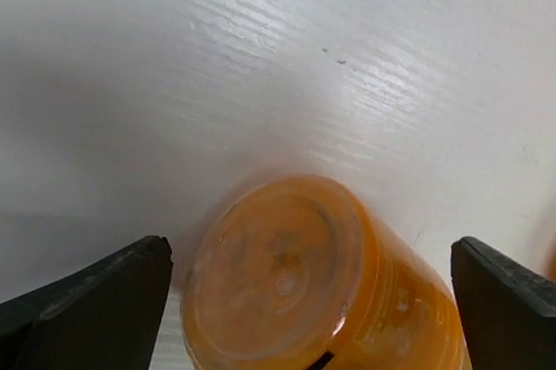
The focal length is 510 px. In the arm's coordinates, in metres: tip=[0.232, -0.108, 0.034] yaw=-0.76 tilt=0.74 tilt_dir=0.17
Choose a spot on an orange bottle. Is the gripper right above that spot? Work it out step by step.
Orange bottle: at (317, 318)
Spot straight below the gripper: (310, 246)
Error right in the image ≈ -0.016 m
Error up in the image ≈ -0.001 m
Image right, in the arm's axes = (cos(yaw), sin(yaw)) = (cos(-0.76), sin(-0.76)) = (0.725, -0.689)
Image up, in the arm's axes = (-sin(yaw), cos(yaw)) = (0.689, 0.725)
Move = error right × image right + error up × image up = -0.016 × (0.725, -0.689) + (-0.001) × (0.689, 0.725) = (-0.012, 0.010) m
New position = tip + move = (0.232, -0.108) + (-0.012, 0.010) = (0.220, -0.098) m
Length of the move = √((-0.012)² + 0.010²) = 0.016 m
Lined up (within 0.02 m)? 0.016 < 0.02, so yes
